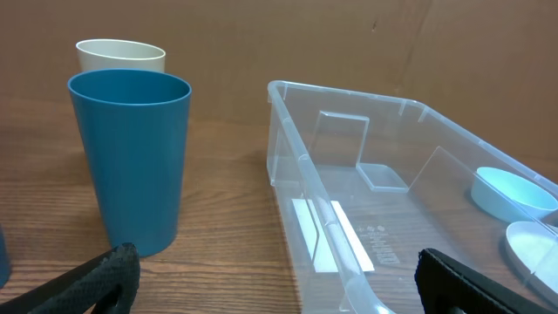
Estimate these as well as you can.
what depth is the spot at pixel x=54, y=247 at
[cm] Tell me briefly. Around 27.3 cm.
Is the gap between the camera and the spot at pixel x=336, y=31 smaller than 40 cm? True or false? False.
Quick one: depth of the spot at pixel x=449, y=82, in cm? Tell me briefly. 63.2 cm, roughly.
